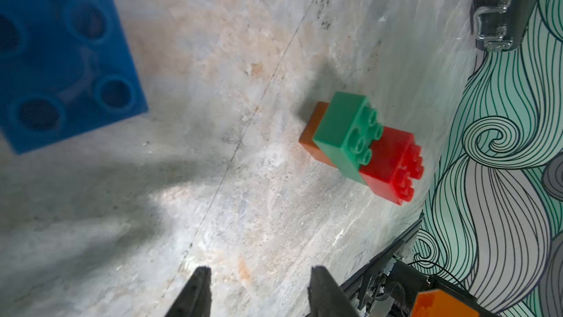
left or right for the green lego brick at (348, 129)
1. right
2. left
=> 1
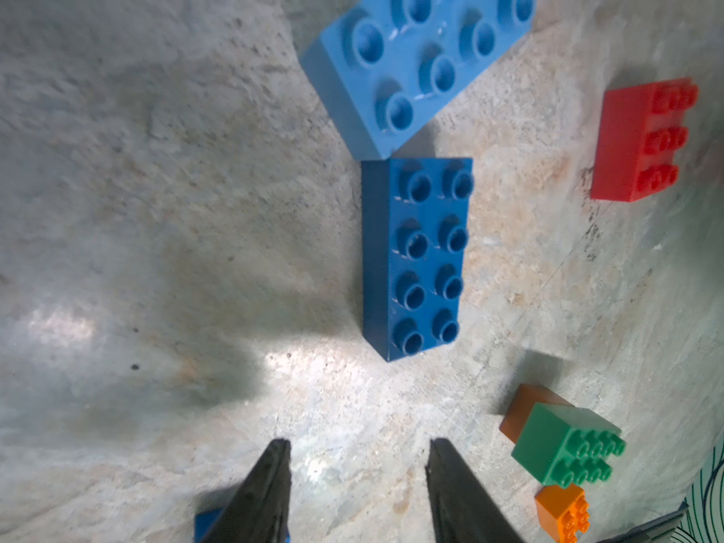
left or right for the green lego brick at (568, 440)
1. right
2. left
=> 1
